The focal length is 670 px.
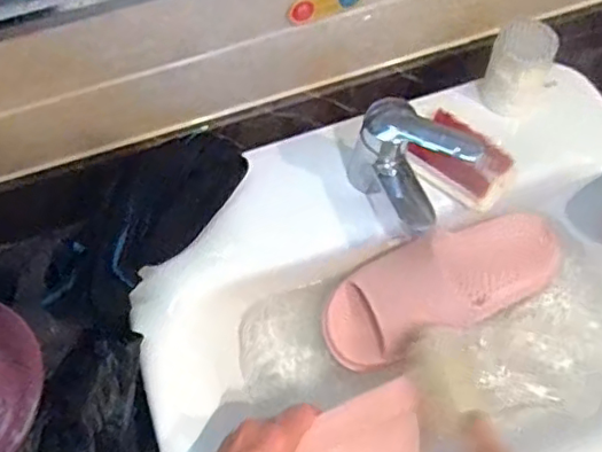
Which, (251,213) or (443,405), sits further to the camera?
(251,213)

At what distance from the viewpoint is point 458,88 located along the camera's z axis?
67.7 centimetres

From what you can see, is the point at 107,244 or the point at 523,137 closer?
the point at 107,244

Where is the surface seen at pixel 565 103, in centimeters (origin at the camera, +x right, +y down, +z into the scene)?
(25.6, -11.8, 65.4)

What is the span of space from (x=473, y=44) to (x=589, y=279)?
0.261 m

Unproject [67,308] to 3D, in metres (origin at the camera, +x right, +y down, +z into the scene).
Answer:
(-0.205, 0.072, 0.583)

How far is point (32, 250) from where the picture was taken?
0.660m

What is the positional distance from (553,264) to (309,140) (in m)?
0.259

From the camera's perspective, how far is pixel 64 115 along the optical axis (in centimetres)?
60.1

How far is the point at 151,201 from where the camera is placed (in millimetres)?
573

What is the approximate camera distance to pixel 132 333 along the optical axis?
560mm

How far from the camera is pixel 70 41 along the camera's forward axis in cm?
53.3

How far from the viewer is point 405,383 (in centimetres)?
52.8

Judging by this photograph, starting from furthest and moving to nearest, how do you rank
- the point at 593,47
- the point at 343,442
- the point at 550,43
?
the point at 593,47, the point at 550,43, the point at 343,442

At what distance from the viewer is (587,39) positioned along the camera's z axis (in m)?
0.768

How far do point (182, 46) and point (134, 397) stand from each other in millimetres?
300

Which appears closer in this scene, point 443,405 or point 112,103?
point 443,405

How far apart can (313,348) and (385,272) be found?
0.103m

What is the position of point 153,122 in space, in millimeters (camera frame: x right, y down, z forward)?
(-144, -101, 647)

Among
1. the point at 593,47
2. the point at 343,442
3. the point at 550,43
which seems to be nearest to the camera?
the point at 343,442

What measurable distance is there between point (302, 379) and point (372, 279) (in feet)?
0.377

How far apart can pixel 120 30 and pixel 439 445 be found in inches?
16.27

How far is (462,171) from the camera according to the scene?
623 mm
